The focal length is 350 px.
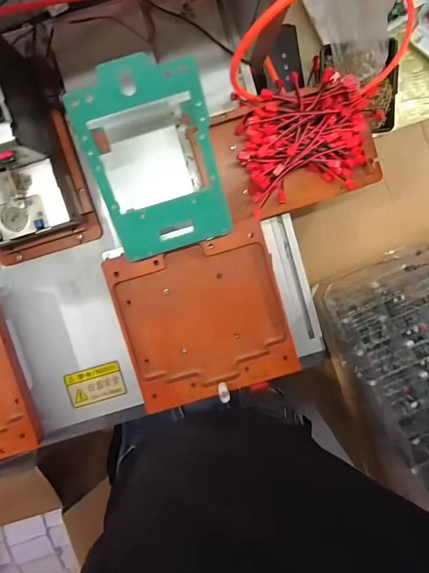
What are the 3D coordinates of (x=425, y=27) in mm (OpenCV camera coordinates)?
(351, -432, 555)

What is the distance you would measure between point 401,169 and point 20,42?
0.604 m

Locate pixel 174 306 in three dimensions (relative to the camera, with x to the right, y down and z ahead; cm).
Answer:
(-5.2, 2.3, 45.7)

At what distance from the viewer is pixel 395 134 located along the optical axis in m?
0.581

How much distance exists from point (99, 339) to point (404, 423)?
17.01 inches

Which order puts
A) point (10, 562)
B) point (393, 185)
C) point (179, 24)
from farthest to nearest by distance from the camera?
point (10, 562) → point (393, 185) → point (179, 24)

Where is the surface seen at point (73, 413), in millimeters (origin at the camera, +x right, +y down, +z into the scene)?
(-201, 177, 515)

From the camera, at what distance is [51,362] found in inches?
20.21

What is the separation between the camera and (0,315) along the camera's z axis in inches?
17.29

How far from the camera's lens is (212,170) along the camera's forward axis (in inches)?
14.72

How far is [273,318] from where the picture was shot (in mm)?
454

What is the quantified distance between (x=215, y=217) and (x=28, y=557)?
1.481 meters

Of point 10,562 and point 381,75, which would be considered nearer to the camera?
point 381,75

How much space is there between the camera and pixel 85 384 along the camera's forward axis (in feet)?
1.698

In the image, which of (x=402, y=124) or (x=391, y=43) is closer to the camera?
(x=391, y=43)

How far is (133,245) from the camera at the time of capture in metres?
0.405

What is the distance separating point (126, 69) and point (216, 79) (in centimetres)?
16.9

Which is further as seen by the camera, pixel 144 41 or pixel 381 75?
pixel 381 75

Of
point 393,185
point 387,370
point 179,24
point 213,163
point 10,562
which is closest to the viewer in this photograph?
point 213,163

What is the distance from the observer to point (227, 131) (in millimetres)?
445

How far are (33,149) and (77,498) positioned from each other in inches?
44.82

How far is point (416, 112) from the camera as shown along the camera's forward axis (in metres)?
0.600

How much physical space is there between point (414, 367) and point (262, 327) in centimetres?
21.9
